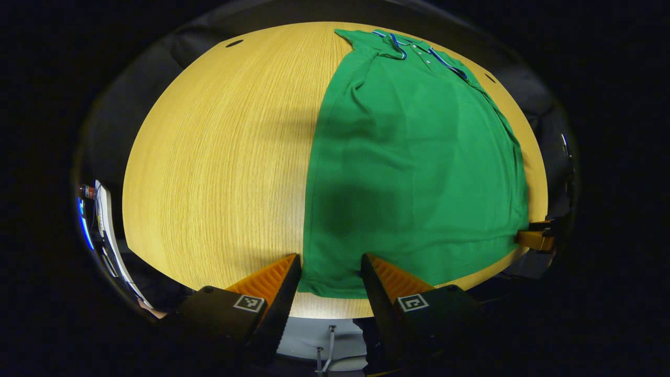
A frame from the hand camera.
the wooden table at 220,157 camera depth ... 0.14 metres
the green shirt at 419,173 camera range ... 0.15 metres
straight-line distance the green shirt at 419,173 to point 415,210 ... 0.04 metres
farthest of point 314,113 and point 279,265 ... Point 314,113
